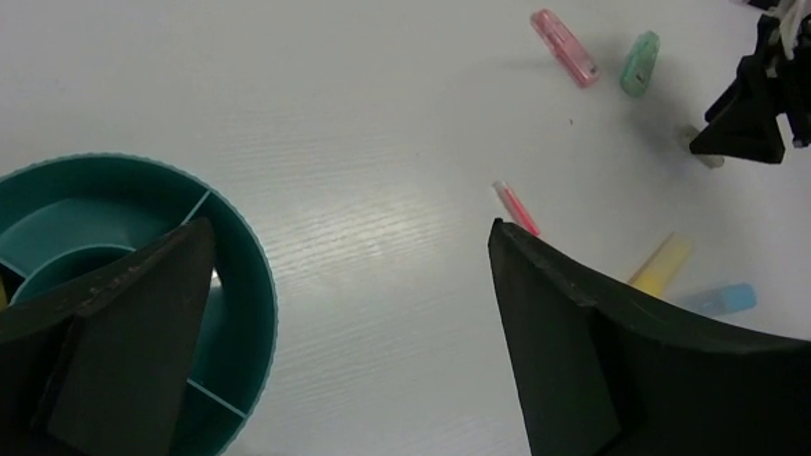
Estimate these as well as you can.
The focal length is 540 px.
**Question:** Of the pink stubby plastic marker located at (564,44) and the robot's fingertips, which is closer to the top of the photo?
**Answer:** the pink stubby plastic marker located at (564,44)

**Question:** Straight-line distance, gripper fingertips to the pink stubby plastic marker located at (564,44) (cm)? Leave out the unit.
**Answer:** 42.6

